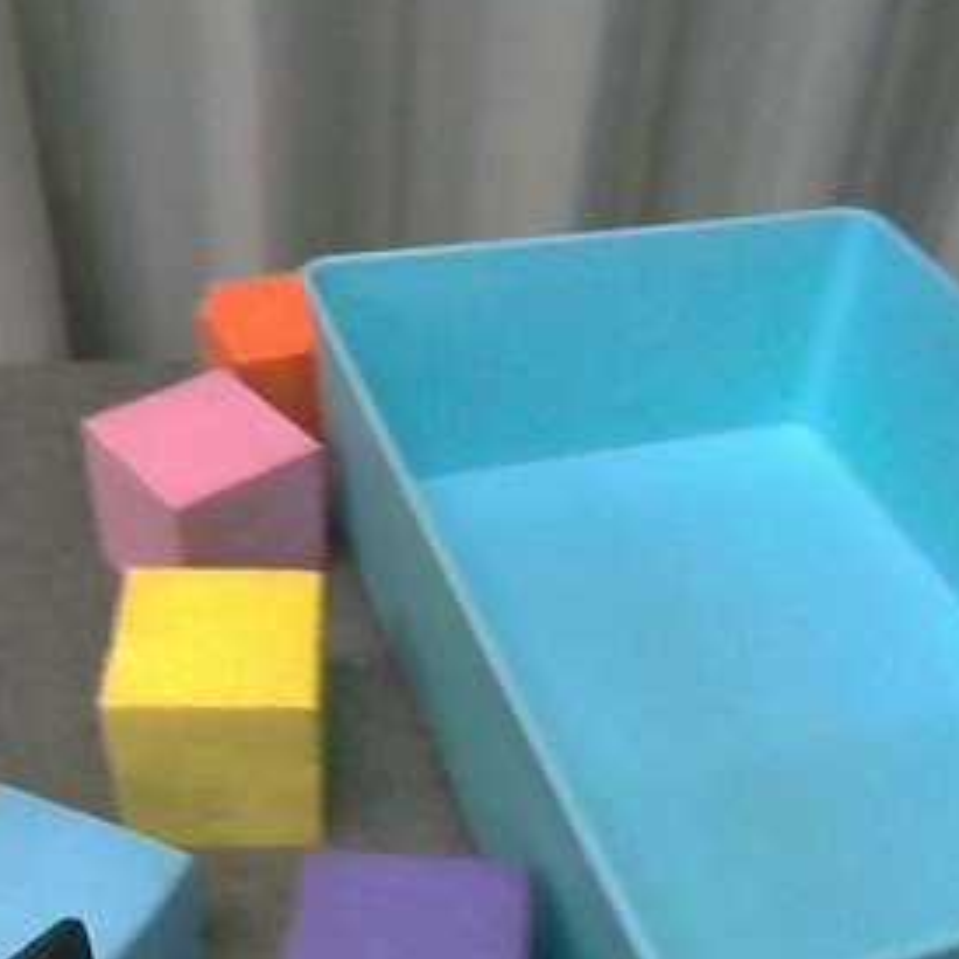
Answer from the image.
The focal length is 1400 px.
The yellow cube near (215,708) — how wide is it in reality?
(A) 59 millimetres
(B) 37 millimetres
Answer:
A
